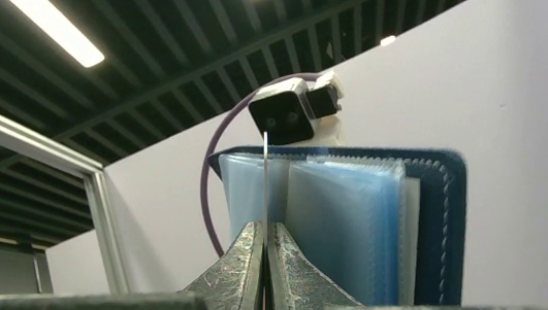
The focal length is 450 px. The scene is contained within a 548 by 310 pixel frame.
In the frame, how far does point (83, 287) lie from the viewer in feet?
3.413

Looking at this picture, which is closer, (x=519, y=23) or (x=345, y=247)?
(x=345, y=247)

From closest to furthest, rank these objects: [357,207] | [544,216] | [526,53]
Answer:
[357,207] < [544,216] < [526,53]

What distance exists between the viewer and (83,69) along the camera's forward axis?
2.789m

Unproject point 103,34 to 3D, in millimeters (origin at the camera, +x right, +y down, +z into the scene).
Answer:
(-1010, -714, 2645)

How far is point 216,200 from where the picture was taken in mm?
825

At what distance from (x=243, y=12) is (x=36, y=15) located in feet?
4.404

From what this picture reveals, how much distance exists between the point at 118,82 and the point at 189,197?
2.419 m

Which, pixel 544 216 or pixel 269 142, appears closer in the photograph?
pixel 269 142

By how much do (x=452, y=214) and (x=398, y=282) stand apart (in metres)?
0.026

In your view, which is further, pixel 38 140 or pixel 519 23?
pixel 519 23

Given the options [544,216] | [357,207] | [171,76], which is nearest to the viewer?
[357,207]

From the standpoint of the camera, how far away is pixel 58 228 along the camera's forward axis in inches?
170.16

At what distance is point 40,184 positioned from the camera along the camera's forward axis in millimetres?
3619

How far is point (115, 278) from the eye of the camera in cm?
80.9

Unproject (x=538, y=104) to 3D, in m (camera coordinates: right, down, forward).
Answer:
(0.455, -0.087, 0.769)

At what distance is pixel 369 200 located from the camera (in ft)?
0.417

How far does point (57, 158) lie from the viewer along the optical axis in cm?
79.1

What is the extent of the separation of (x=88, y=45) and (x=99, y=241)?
5.891 ft

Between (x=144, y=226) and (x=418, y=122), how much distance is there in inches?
21.67

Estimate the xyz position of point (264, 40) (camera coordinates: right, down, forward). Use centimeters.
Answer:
(-6.8, -81.9, 321.8)

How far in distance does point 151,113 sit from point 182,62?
0.488m

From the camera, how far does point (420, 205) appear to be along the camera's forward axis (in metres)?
0.135
